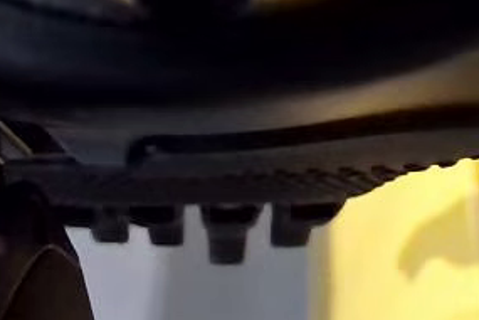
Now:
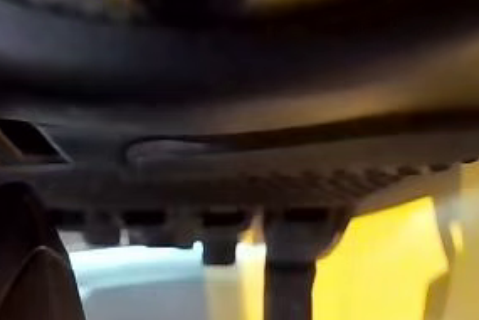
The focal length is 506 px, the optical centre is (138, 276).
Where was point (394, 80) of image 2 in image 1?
on the gripper
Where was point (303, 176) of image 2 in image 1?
on the gripper
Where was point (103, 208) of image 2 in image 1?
on the gripper
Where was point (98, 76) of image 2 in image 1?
on the gripper
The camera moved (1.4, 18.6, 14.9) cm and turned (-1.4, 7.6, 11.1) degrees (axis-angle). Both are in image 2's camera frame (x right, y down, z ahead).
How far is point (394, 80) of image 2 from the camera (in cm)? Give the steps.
Match in image 1: it moves with the camera, so can't triangulate
Depth ≈ 5.2 cm
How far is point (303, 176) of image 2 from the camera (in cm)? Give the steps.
Match in image 1: it moves with the camera, so can't triangulate
Depth ≈ 7.3 cm
